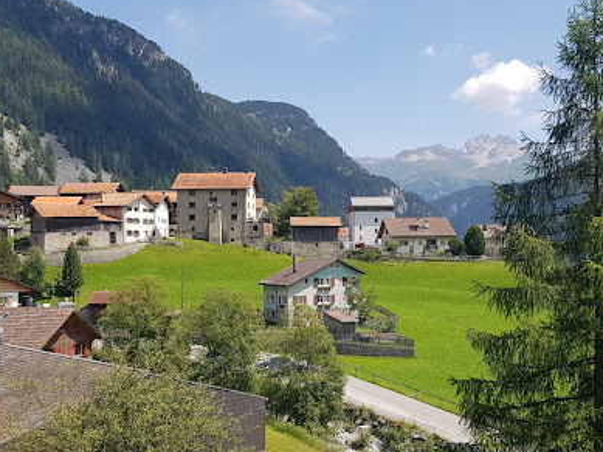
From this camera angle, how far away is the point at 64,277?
69009 mm

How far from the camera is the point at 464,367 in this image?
4879cm

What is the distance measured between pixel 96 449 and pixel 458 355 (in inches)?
1712

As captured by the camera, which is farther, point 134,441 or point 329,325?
point 329,325

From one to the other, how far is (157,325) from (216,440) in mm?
26936

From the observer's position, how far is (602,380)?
1273 cm

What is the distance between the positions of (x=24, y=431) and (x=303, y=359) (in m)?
20.9

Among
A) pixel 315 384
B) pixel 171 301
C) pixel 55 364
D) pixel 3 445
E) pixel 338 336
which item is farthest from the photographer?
pixel 171 301

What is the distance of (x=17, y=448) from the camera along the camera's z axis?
15410mm

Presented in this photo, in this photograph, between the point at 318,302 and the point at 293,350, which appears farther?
the point at 318,302

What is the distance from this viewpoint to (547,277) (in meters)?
13.6

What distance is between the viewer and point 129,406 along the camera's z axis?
1472 cm

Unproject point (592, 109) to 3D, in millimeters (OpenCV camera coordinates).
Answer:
(6868, -2753, 13705)

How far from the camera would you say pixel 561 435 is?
503 inches

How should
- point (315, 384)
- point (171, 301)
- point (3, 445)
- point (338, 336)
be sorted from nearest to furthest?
point (3, 445), point (315, 384), point (338, 336), point (171, 301)

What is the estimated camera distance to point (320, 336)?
121 ft

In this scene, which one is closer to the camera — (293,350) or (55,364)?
(55,364)

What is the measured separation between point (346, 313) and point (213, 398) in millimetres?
41836

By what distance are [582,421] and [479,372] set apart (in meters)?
33.7

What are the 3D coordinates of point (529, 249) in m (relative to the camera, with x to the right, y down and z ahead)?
(5.17, 0.55, 13.20)

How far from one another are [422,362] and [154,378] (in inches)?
1490

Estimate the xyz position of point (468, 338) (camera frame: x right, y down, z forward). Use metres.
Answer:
(4.18, 2.80, 14.55)

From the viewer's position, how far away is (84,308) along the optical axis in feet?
198
